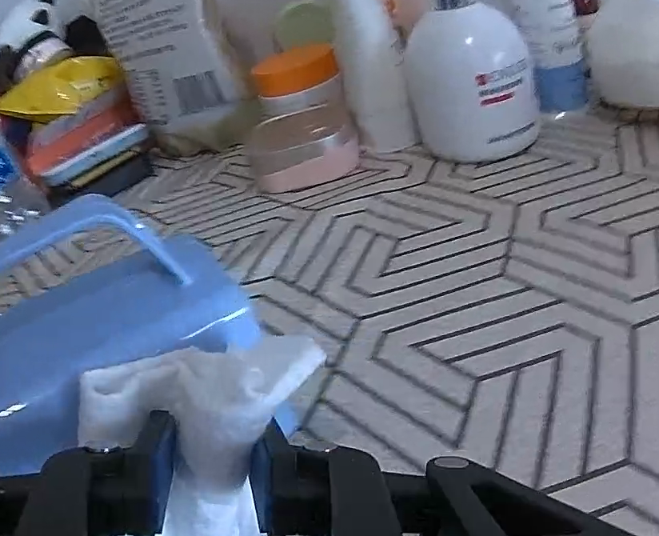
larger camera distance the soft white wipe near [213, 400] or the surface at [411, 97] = the surface at [411, 97]
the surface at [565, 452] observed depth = 17 cm
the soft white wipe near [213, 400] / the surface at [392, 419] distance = 9 cm
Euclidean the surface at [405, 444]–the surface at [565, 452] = 5 cm
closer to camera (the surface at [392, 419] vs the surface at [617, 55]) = the surface at [392, 419]
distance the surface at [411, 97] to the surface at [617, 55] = 13 cm
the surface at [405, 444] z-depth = 19 cm
